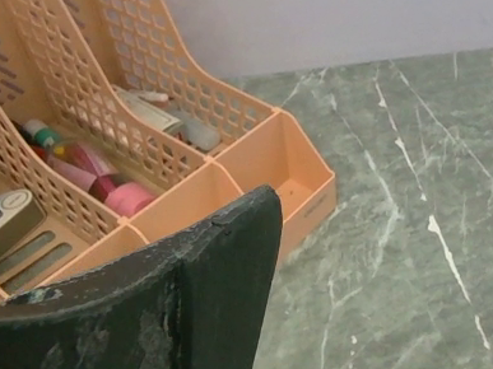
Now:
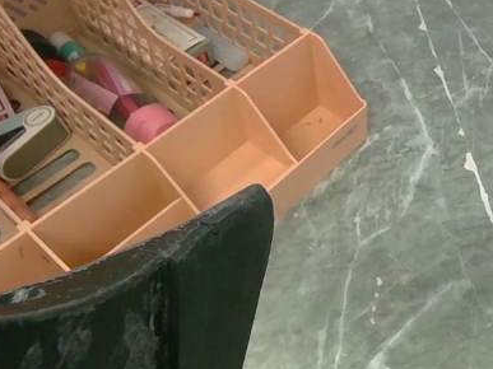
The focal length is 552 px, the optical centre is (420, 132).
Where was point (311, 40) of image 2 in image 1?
[282, 117]
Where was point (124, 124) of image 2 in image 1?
[104, 201]
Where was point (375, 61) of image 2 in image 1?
[339, 136]
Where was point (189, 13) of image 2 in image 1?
[163, 97]
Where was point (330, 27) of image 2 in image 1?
[296, 107]
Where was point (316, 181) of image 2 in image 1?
[289, 249]
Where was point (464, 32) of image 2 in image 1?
[420, 107]
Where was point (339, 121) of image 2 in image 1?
[309, 192]
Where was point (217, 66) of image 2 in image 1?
[191, 145]
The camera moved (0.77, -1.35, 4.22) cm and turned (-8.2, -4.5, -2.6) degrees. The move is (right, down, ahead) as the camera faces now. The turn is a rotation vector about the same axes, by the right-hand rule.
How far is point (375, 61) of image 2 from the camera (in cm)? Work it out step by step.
Match in image 1: (339, 136)
Lens distortion: small
Corrected for the turn = (339, 136) rotated by (8.2, 4.5, 2.6) degrees = (384, 54)
Shift in x = 384 - 375 = 9 px, too small to triangulate
Estimated depth ≈ 56.9 cm
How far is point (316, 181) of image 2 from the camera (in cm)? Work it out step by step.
Match in image 1: (289, 249)
Lens distortion: small
Corrected for the turn = (289, 249) rotated by (8.2, 4.5, 2.6) degrees = (333, 162)
Shift in y = 162 - 181 = -19 px
Pixels from centre = 162 - 132 = 30 px
Depth = (focal length · move down - pixels from centre · move ahead) / shift = (552 · (-1.35) - 30 · 4.22) / (-19) = (-745.2 - 126.6) / (-19) = -871.8 / (-19) = 45.9 cm
